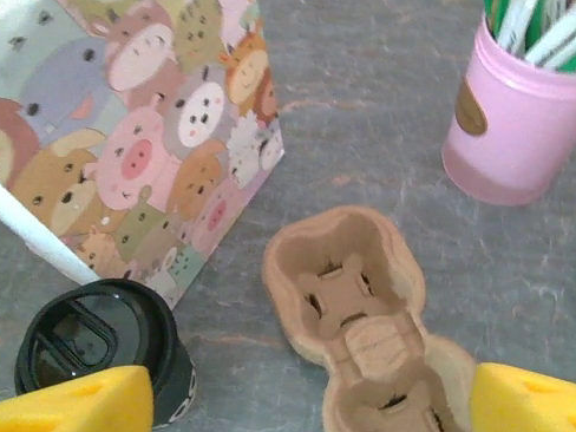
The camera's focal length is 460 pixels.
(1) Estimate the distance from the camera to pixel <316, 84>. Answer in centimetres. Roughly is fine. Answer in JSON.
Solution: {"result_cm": 52}
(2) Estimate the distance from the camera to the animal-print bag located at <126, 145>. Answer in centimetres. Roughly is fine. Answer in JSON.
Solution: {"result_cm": 26}
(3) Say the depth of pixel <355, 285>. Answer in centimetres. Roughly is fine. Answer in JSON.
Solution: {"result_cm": 36}
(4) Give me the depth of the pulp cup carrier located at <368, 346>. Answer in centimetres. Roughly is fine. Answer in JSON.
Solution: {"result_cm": 30}
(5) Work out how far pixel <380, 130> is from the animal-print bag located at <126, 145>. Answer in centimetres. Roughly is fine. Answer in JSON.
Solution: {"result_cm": 29}
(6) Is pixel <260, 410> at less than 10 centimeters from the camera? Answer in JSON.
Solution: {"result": false}
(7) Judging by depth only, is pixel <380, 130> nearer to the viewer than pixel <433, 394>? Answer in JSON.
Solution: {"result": false}
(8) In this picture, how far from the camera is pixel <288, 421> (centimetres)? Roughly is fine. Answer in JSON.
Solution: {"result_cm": 34}
